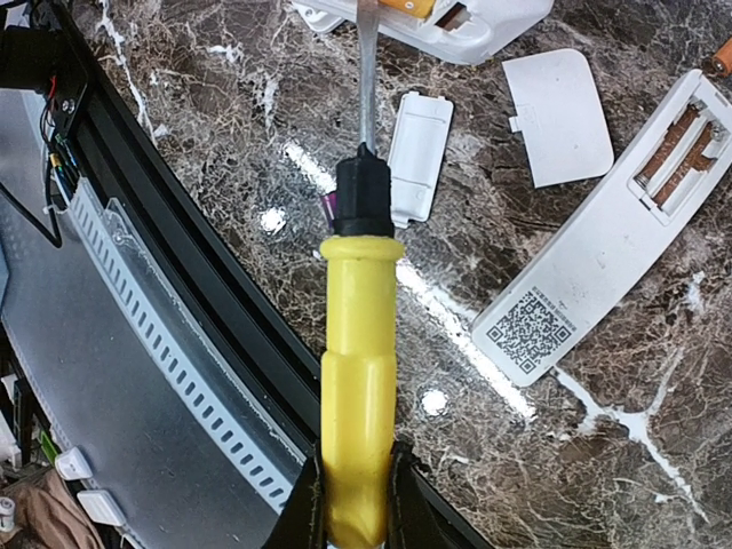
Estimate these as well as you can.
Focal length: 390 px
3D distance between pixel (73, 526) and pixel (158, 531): 426 millimetres
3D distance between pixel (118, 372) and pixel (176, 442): 85 millimetres
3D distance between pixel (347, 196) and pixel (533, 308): 95 millimetres
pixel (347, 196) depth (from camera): 85 millimetres
